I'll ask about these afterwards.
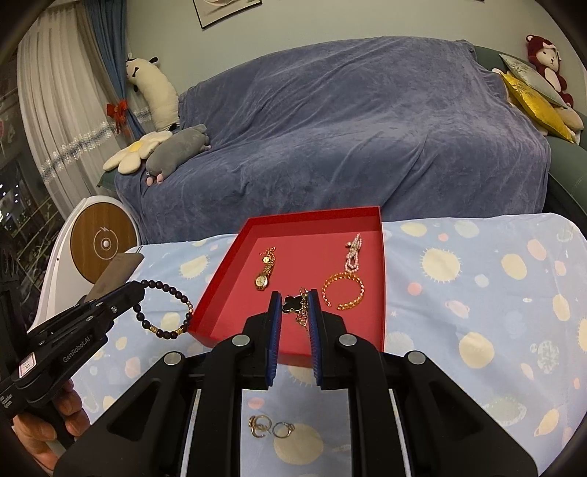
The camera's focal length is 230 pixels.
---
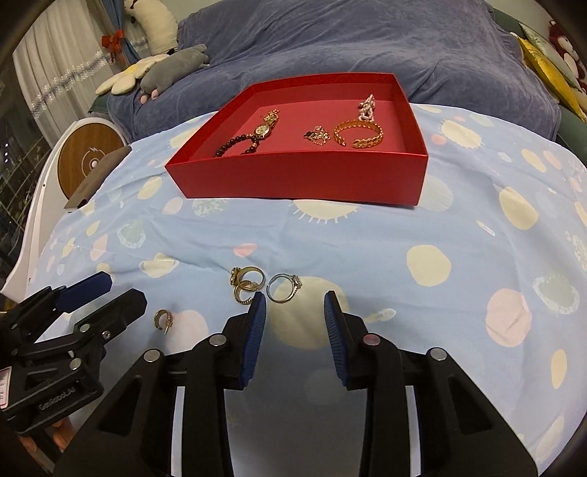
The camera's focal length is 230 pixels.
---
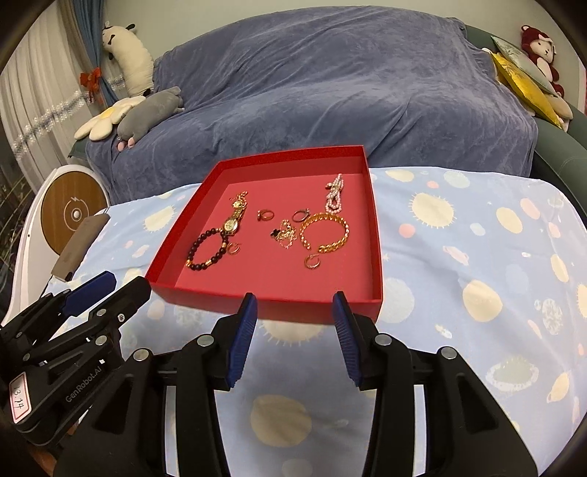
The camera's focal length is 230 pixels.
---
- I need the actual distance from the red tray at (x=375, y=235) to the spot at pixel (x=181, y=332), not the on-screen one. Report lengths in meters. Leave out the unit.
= 0.224
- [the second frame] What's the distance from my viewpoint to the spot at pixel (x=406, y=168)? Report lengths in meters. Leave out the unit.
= 0.136
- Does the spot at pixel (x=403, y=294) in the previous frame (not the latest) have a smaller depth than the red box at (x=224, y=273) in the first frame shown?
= Yep.
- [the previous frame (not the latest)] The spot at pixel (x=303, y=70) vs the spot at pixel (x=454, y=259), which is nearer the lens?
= spot at pixel (x=454, y=259)
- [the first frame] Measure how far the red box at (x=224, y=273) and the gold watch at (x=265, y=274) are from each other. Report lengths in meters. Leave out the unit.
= 0.065
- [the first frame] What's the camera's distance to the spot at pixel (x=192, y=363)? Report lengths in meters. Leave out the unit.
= 0.068
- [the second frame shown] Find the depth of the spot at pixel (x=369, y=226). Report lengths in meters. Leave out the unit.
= 0.165
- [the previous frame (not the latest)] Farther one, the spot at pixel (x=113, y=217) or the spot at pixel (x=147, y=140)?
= spot at pixel (x=147, y=140)
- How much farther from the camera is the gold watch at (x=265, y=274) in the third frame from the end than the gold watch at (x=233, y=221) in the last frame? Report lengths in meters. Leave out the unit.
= 0.057
